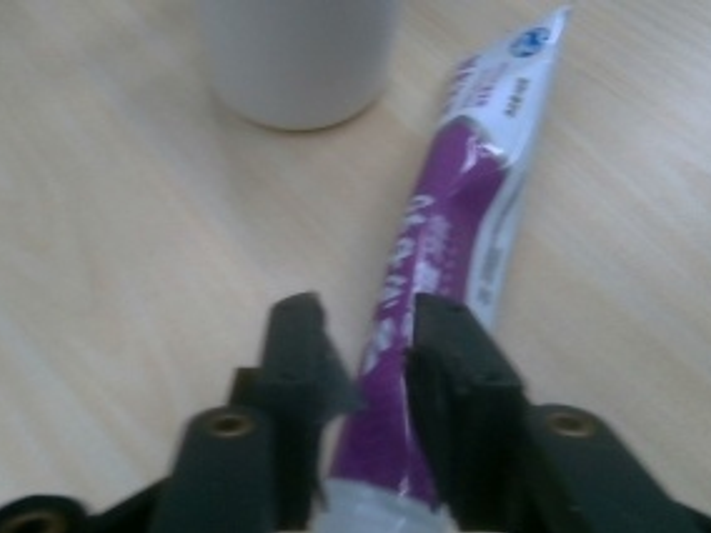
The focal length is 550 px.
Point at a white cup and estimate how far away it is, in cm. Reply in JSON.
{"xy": [299, 51], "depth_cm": 16.3}
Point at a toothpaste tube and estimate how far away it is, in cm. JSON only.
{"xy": [476, 143], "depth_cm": 15.9}
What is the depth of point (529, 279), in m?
0.172
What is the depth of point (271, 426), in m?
0.071
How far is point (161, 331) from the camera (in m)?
0.164
